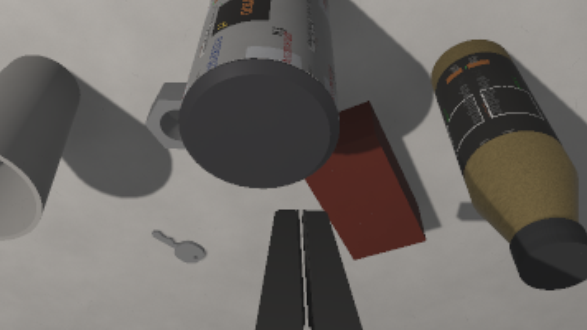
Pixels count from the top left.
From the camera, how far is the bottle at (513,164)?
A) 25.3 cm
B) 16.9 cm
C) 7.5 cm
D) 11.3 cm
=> A
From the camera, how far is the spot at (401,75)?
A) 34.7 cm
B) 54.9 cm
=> A
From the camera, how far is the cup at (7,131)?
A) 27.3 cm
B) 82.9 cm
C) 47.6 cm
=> A
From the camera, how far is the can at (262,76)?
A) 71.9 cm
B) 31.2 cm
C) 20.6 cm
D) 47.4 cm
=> C
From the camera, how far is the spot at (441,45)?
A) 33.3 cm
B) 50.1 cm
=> A
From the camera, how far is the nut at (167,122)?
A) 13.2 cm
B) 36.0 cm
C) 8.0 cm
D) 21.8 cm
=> B
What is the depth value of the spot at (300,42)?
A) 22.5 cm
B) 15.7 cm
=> A
